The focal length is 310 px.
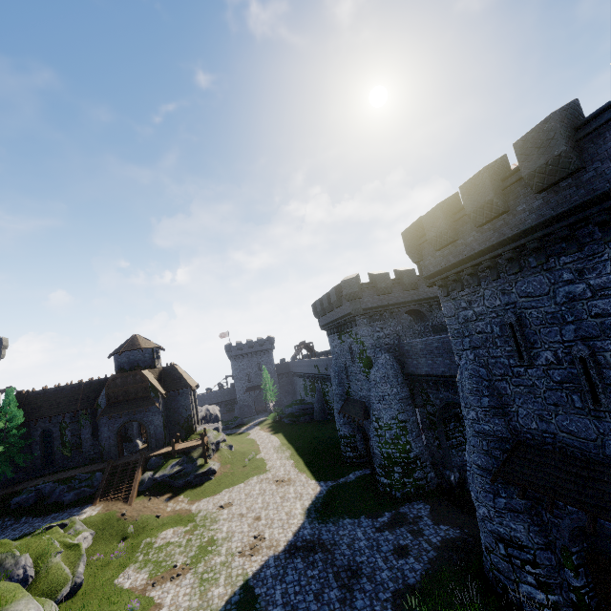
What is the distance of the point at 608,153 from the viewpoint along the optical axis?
809cm

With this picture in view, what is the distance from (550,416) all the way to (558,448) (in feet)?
3.68

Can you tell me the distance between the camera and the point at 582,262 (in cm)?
947

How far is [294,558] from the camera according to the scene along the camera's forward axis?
57.8 ft

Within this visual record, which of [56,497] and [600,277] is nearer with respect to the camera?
[600,277]

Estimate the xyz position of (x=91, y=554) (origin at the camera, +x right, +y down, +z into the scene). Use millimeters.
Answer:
(-15073, 17490, 21484)

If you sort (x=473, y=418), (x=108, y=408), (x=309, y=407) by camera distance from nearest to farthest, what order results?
(x=473, y=418) < (x=108, y=408) < (x=309, y=407)

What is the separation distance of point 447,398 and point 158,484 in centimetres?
2762

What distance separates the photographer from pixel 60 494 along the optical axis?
27.8 metres

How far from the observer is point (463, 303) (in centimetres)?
1442

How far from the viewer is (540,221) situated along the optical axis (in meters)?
9.97

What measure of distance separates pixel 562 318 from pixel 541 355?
1659 mm

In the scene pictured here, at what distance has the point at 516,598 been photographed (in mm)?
12461

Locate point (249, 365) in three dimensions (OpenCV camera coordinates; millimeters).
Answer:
(-13220, 14124, 72312)

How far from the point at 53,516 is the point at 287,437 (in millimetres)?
26332

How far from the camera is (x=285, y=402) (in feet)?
237

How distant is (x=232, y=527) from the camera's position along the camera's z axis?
22.2m

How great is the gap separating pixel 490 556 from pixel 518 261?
13.0m

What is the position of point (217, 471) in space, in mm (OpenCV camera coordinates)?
(-9602, 18011, 33219)

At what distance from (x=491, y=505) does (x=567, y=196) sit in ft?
41.5

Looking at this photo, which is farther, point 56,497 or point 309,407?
point 309,407

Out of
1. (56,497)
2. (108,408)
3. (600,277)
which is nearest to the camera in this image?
(600,277)

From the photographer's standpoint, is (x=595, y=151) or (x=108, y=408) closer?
(x=595, y=151)
